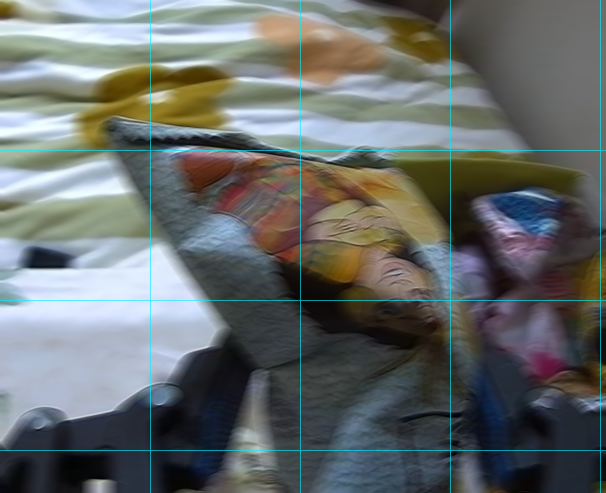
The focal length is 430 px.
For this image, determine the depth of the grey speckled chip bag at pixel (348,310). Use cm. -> approx. 7.8 cm
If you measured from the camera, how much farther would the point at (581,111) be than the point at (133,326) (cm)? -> approx. 52.9 cm
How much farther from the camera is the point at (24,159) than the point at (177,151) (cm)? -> approx. 49.0 cm
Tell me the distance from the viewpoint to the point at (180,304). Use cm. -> approx. 35.4 cm
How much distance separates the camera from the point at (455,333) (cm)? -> approx. 8.0 cm
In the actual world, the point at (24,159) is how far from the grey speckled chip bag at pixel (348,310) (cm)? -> approx. 68.3 cm
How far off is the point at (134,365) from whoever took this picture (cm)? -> approx. 31.2 cm
